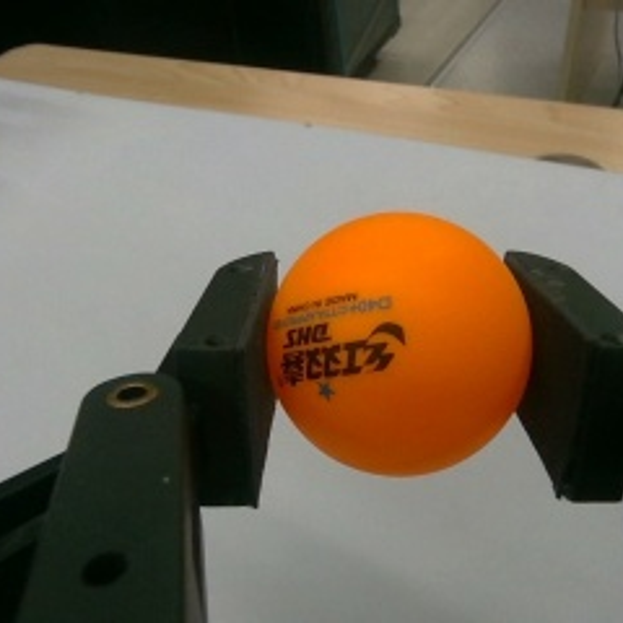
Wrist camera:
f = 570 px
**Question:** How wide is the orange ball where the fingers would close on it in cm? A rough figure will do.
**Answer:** 4 cm

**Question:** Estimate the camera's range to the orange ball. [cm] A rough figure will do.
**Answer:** 8 cm

